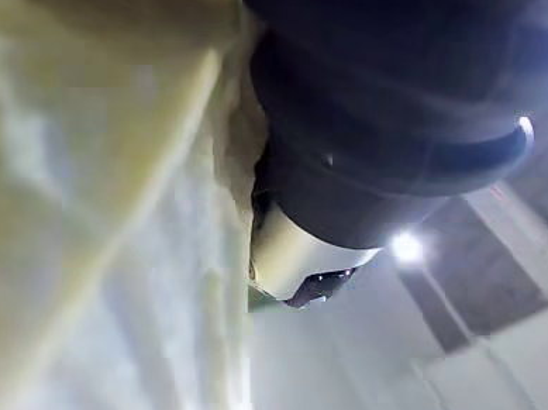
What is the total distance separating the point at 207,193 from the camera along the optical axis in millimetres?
100

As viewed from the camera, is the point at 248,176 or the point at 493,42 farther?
the point at 248,176

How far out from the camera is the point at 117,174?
8.6 centimetres

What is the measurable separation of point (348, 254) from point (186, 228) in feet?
0.165

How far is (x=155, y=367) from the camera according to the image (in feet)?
0.343

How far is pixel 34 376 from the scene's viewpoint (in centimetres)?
8.5

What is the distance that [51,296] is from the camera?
8.5 cm

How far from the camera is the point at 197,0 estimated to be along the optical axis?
9.1cm

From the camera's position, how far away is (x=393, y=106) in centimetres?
8.8

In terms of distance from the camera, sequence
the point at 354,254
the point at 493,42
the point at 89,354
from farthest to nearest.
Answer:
the point at 354,254 > the point at 89,354 > the point at 493,42

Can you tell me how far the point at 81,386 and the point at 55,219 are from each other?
0.037 m

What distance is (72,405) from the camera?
9.2cm

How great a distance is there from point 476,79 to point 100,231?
7.6cm

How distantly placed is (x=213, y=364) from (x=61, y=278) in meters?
0.046

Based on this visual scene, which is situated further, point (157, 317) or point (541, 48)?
point (157, 317)

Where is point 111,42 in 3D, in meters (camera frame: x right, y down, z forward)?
(-0.034, -0.034, 0.084)

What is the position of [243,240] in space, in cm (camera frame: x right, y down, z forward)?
(-0.8, 0.9, 11.1)

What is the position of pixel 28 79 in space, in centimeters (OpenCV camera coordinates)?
(-4.8, -2.4, 7.8)

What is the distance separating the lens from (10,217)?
81mm

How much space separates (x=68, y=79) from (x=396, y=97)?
65 millimetres

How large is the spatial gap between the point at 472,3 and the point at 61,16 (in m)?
0.075

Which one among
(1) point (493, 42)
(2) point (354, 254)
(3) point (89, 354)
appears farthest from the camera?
(2) point (354, 254)

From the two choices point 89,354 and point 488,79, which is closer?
point 488,79
